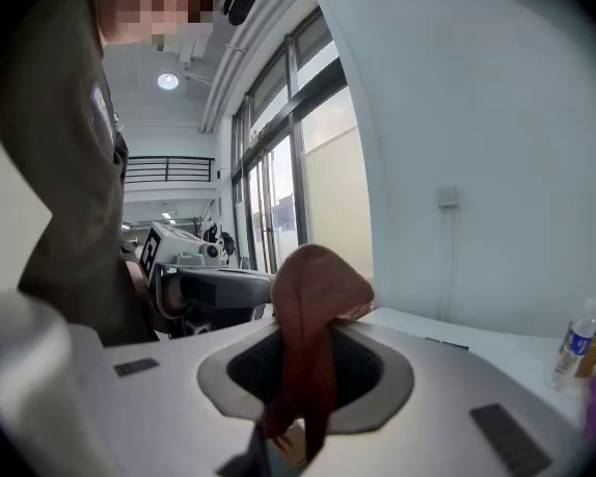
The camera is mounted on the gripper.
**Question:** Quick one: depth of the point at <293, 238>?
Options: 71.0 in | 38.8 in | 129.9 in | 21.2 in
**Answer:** 71.0 in

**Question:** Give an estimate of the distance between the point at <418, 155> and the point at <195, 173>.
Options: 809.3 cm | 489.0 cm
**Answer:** 489.0 cm

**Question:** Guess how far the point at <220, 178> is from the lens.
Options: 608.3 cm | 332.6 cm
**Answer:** 332.6 cm

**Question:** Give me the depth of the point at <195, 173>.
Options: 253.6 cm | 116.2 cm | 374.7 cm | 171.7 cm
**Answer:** 374.7 cm

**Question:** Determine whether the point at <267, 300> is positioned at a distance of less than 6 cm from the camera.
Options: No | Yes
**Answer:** No

